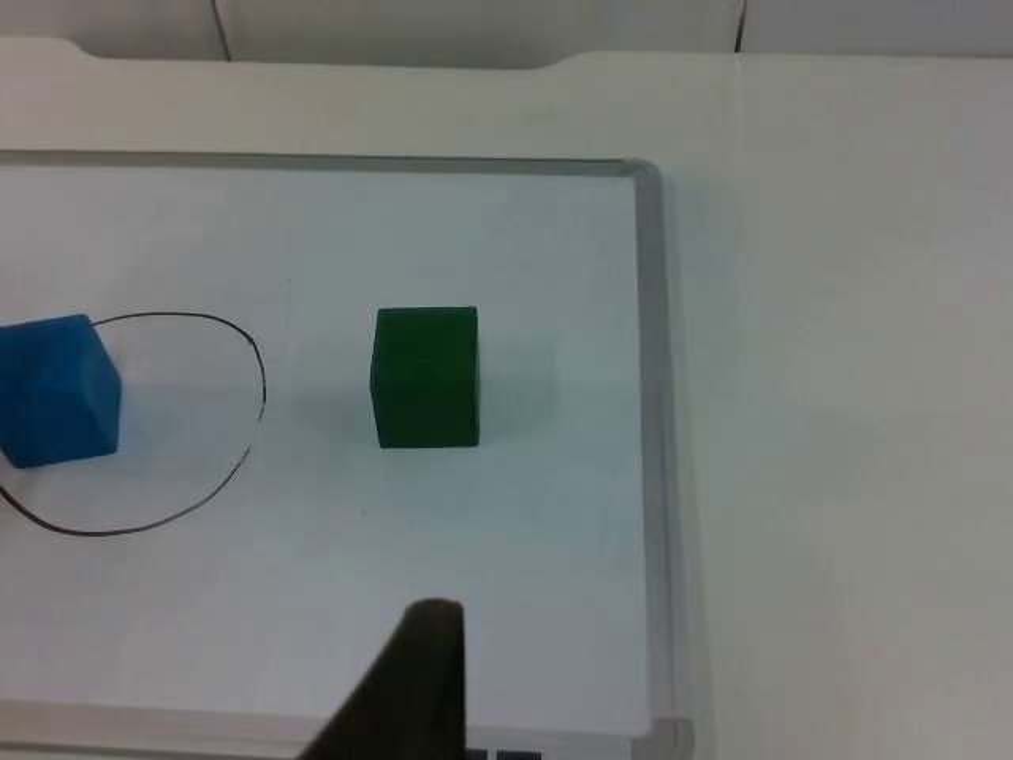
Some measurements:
**how far is the drawn circle from the camera along each axis (x right, y up, z backward)? give three numbers in cm.**
(-16.6, 2.3, -51.5)

